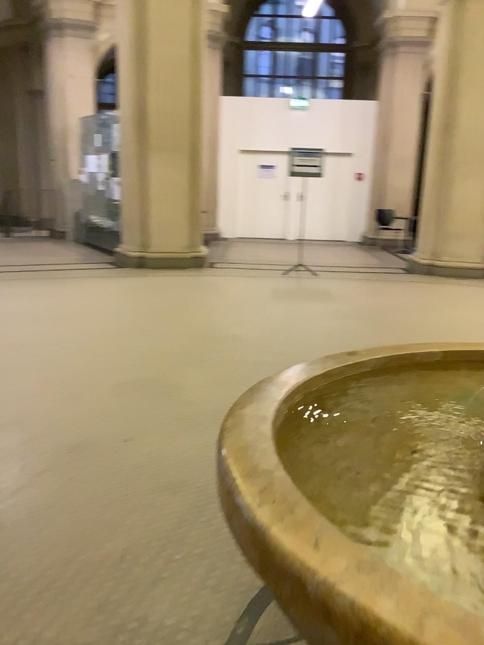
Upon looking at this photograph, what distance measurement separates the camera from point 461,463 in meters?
1.66

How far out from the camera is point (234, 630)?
1.95 meters

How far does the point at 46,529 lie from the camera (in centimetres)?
250

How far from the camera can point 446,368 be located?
2308mm

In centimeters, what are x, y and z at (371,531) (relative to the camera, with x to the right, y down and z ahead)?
(28, 45, 136)

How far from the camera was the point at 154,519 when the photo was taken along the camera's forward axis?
259cm

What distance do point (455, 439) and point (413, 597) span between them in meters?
0.95

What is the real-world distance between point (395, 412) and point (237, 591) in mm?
838

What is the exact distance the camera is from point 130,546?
2.39 m

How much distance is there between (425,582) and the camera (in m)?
1.17

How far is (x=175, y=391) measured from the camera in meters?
4.10

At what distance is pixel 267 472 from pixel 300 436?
1.54 feet

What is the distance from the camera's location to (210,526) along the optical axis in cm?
256

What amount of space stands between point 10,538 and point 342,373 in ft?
4.69

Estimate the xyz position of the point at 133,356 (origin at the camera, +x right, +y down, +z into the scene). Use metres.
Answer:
(-0.82, 0.26, 4.78)

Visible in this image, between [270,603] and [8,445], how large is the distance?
1773mm

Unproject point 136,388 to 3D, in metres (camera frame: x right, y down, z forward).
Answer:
(-0.69, 0.44, 4.13)
